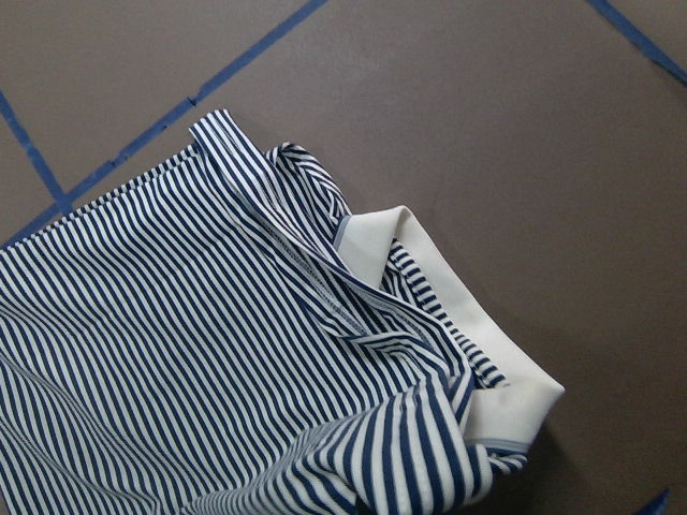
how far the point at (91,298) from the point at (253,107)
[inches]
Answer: roughly 7.1 in
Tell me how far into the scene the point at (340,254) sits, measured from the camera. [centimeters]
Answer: Roughly 32.4 cm.
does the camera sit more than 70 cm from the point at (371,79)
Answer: No
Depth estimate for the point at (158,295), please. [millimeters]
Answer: The point at (158,295) sits about 344 mm away.
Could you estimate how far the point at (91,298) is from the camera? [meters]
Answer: It's about 0.351 m away.
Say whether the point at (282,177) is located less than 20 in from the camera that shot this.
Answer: Yes
